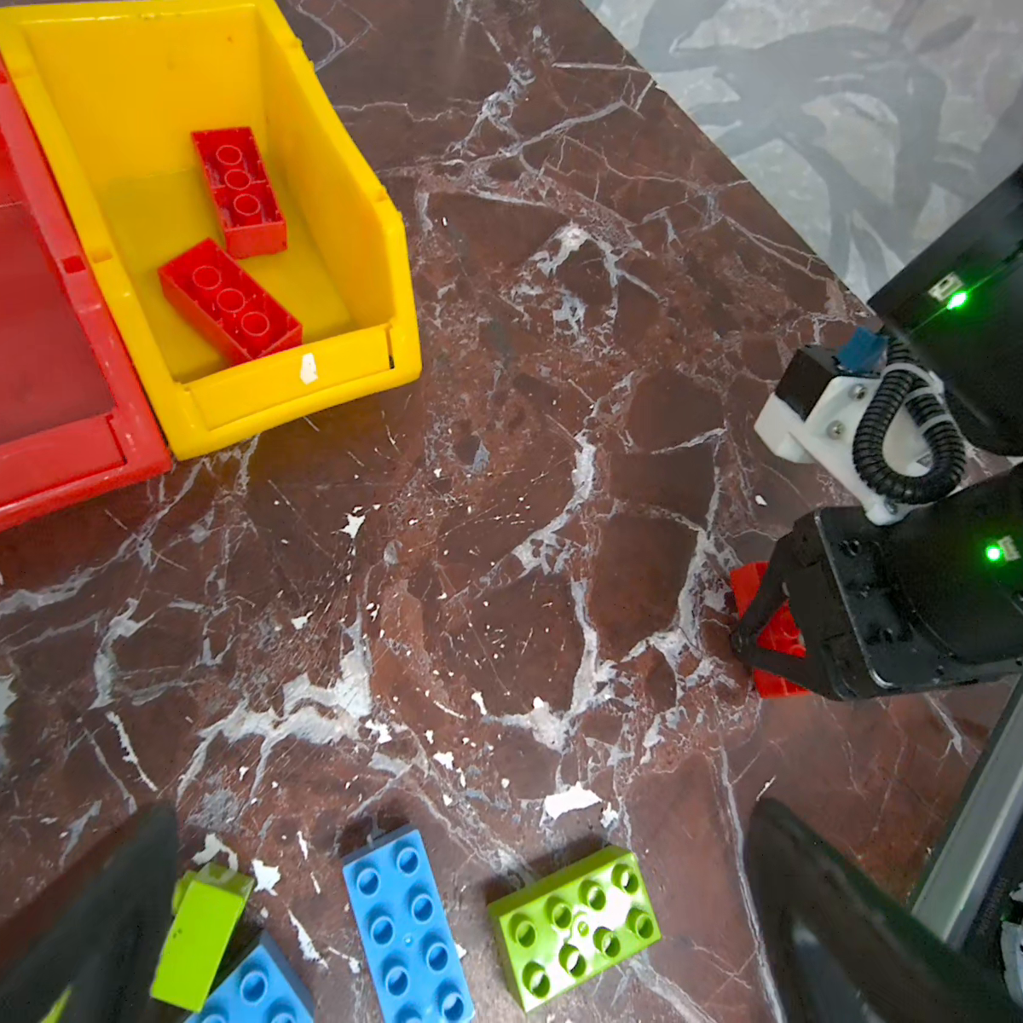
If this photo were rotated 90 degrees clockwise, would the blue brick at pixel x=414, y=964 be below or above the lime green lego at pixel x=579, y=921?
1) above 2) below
1
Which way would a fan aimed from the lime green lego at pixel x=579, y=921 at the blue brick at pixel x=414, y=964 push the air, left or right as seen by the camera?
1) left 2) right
1
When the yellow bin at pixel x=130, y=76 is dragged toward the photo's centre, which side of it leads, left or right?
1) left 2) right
2
